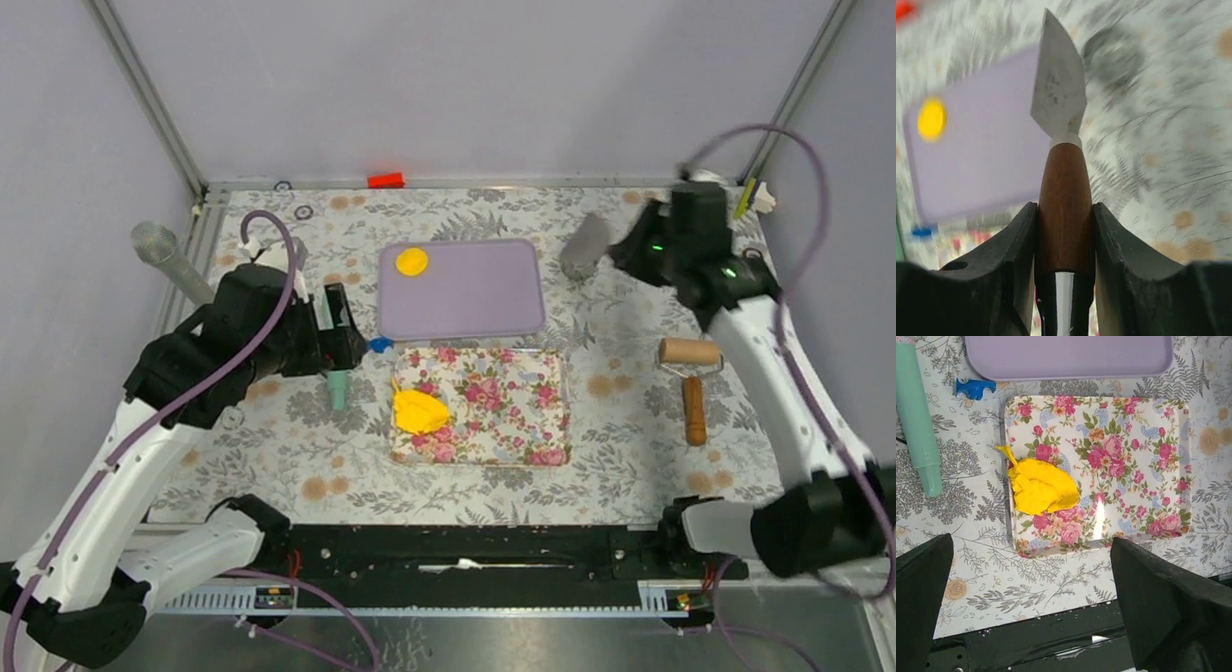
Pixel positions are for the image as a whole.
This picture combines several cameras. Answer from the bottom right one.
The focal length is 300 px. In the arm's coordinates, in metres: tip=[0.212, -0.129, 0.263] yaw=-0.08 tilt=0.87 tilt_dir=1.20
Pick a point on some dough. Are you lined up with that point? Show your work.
Dough: pixel (1044, 486)
Going straight down, the gripper lands at: (970, 512)
Gap right in the picture ≈ 0.093 m
Gap up in the picture ≈ 0.033 m
Picture right, in the arm's axes = (cos(yaw), sin(yaw)) = (cos(-0.08), sin(-0.08)) = (0.997, -0.080)
Picture up, in the arm's axes = (-sin(yaw), cos(yaw)) = (0.080, 0.997)
Move = gap right * picture right + gap up * picture up = 0.093 * (0.997, -0.080) + 0.033 * (0.080, 0.997) = (0.095, 0.025) m
Goal = tip + move = (0.212, -0.129) + (0.095, 0.025) = (0.307, -0.104) m
Length of the move = sqrt(0.095^2 + 0.025^2) = 0.098 m
Lined up (within 0.02 m)? 0.098 >= 0.02, so no
